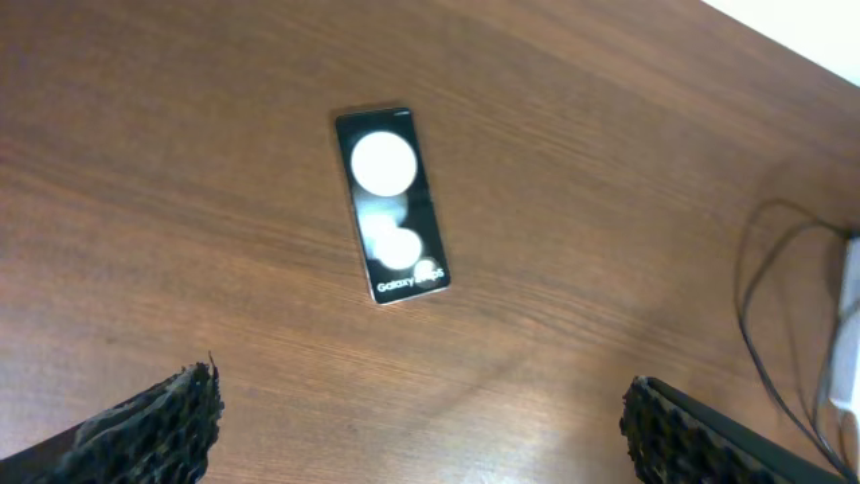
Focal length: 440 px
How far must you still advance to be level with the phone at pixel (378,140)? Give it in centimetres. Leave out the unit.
31.5
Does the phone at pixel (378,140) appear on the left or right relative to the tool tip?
left
